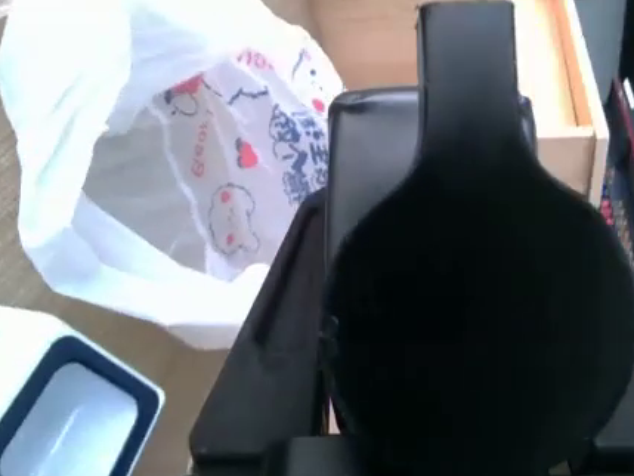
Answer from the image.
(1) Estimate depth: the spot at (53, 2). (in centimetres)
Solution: 26.2
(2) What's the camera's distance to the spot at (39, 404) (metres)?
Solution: 0.273
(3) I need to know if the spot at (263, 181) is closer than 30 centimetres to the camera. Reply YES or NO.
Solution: NO
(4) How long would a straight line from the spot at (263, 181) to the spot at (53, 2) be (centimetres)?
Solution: 25.1
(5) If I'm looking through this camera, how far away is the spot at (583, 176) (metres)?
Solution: 0.778
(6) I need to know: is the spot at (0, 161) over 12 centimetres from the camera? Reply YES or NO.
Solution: YES
